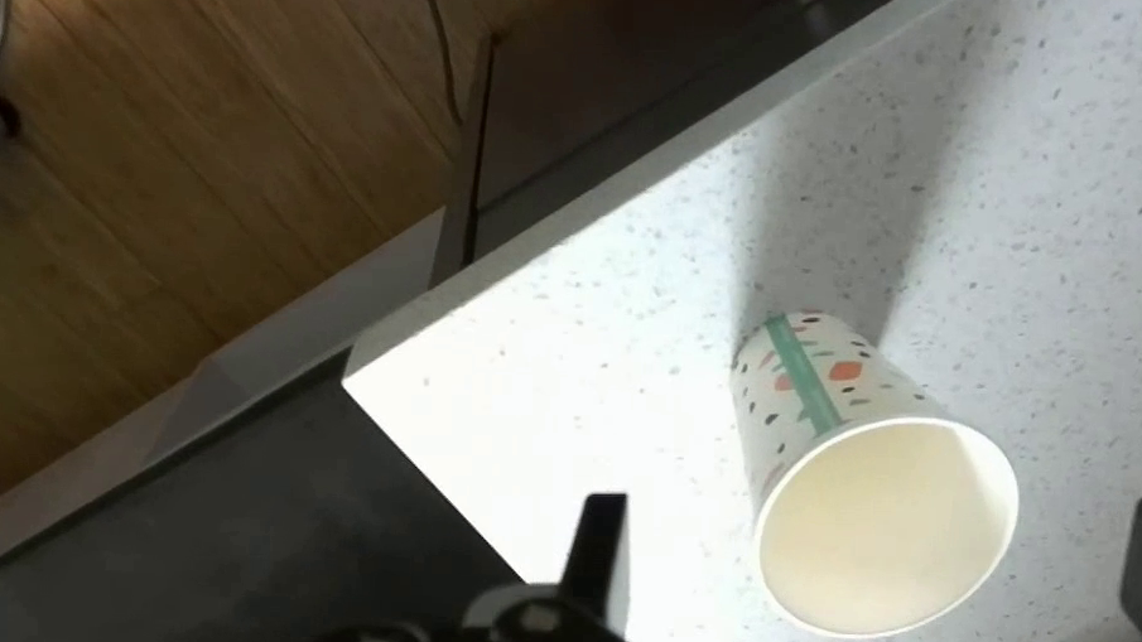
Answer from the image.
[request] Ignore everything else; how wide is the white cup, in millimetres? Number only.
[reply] 105
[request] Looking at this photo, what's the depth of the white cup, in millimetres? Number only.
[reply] 331
